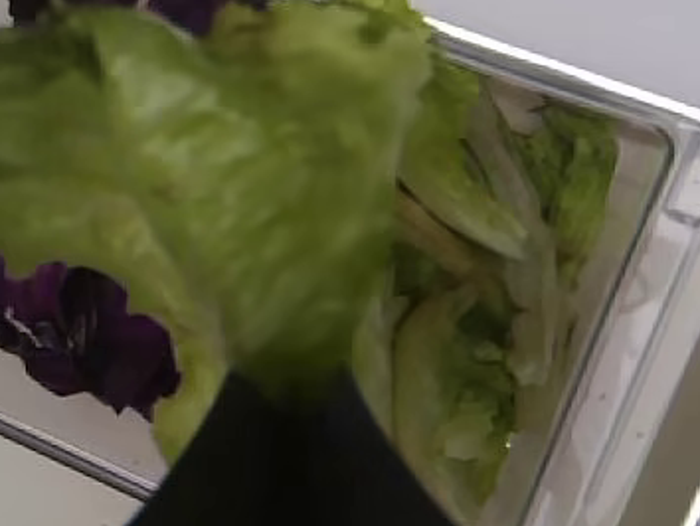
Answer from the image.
Prompt: How far back from the lens is the point at 430,222 in mm? Roughly is fine. Tell me briefly.
Response: The depth of the point at 430,222 is 249 millimeters.

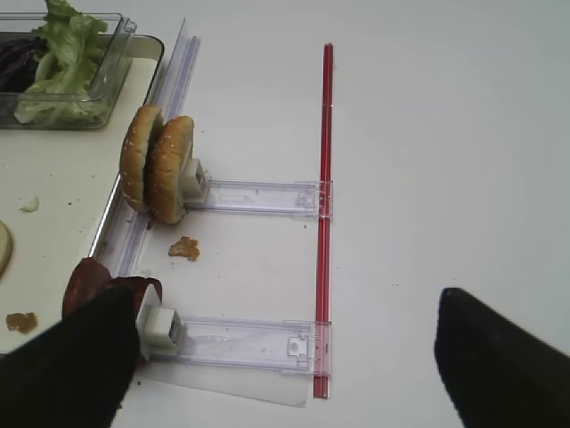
Prompt: How far back from the lens is the point at 73,147 in mm? Roughly is fine. Tell me briefly.
Response: The depth of the point at 73,147 is 439 millimeters.

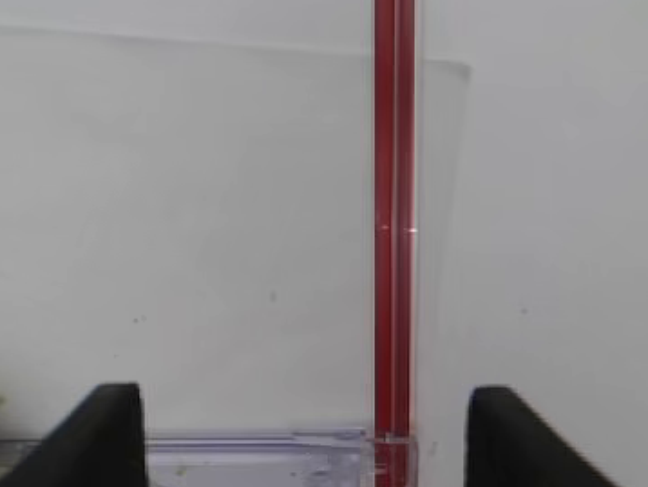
Prompt: How far back from the lens is the point at 196,96 in mm? Roughly is fine. Tell me briefly.
Response: The depth of the point at 196,96 is 232 millimeters.

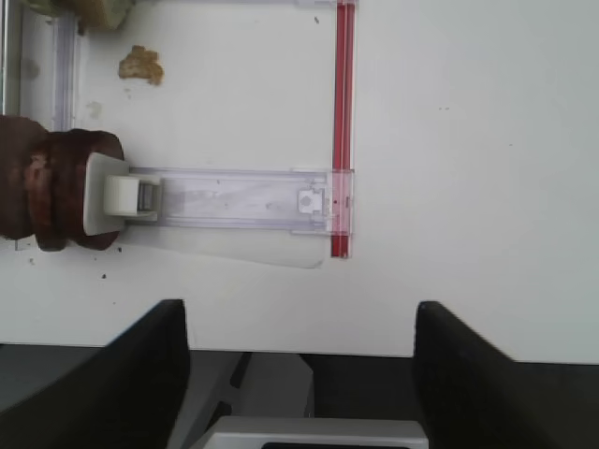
Prompt: How far back from the lens is the point at 445,276 in mm? Roughly is fine. Tell me briefly.
Response: The depth of the point at 445,276 is 266 millimeters.

